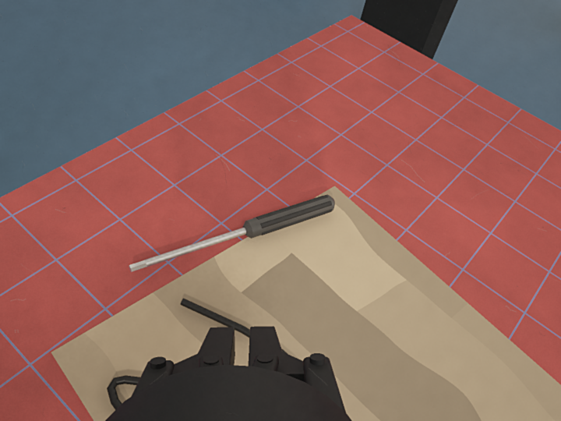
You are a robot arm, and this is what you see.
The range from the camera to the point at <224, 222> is 36.4 cm.
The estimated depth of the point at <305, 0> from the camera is 248.2 cm.
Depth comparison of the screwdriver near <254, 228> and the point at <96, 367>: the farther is the screwdriver near <254, 228>.
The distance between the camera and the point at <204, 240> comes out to 33.9 cm.
